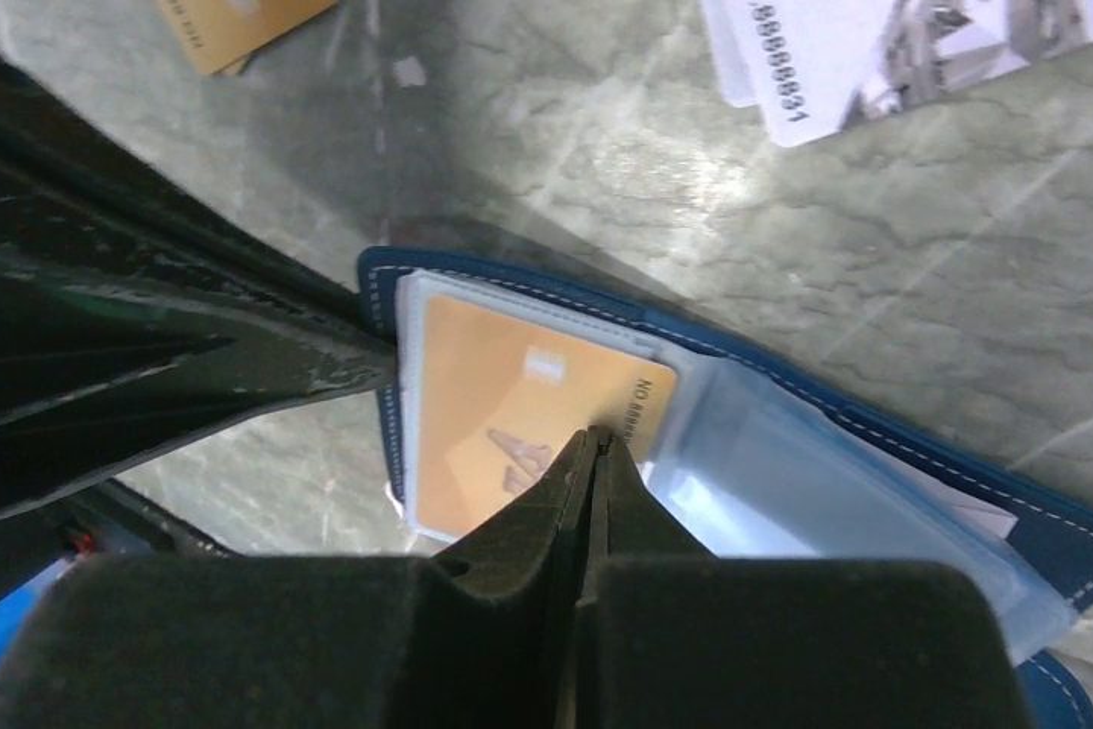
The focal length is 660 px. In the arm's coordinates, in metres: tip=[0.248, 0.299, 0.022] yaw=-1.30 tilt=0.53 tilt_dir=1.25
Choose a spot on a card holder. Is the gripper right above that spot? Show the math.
Card holder: pixel (1078, 547)
Going straight down, the gripper lands at: (622, 413)
Gap right in the image ~ 0.094 m
Gap up in the image ~ 0.004 m
Image right, in the arm's axes = (cos(yaw), sin(yaw)) = (cos(-1.30), sin(-1.30)) = (0.267, -0.964)
Image up, in the arm's axes = (-sin(yaw), cos(yaw)) = (0.964, 0.267)
Move = gap right * image right + gap up * image up = 0.094 * (0.267, -0.964) + 0.004 * (0.964, 0.267) = (0.029, -0.090) m
Goal = tip + move = (0.248, 0.299) + (0.029, -0.090) = (0.277, 0.209) m
Length of the move = sqrt(0.029**2 + (-0.090)**2) = 0.095 m
Lined up (within 0.02 m)? 0.095 >= 0.02, so no
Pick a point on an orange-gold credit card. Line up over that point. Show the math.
Orange-gold credit card: pixel (519, 383)
Going straight down, the gripper lands at: (622, 413)
Gap right in the image ~ -0.018 m
Gap up in the image ~ 0.012 m
Image right, in the arm's axes = (cos(yaw), sin(yaw)) = (cos(-1.30), sin(-1.30)) = (0.267, -0.964)
Image up, in the arm's axes = (-sin(yaw), cos(yaw)) = (0.964, 0.267)
Move = gap right * image right + gap up * image up = -0.018 * (0.267, -0.964) + 0.012 * (0.964, 0.267) = (0.007, 0.021) m
Goal = tip + move = (0.248, 0.299) + (0.007, 0.021) = (0.255, 0.320) m
Length of the move = sqrt(0.007**2 + 0.021**2) = 0.022 m
Already lined up (within 0.02 m)? 0.022 >= 0.02, so no
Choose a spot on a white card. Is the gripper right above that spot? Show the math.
White card: pixel (806, 38)
Going straight down, the gripper lands at: (622, 413)
Gap right in the image ~ 0.033 m
Gap up in the image ~ 0.084 m
Image right, in the arm's axes = (cos(yaw), sin(yaw)) = (cos(-1.30), sin(-1.30)) = (0.267, -0.964)
Image up, in the arm's axes = (-sin(yaw), cos(yaw)) = (0.964, 0.267)
Move = gap right * image right + gap up * image up = 0.033 * (0.267, -0.964) + 0.084 * (0.964, 0.267) = (0.090, -0.009) m
Goal = tip + move = (0.248, 0.299) + (0.090, -0.009) = (0.338, 0.290) m
Length of the move = sqrt(0.090**2 + (-0.009)**2) = 0.090 m
Lined up (within 0.02 m)? 0.090 >= 0.02, so no
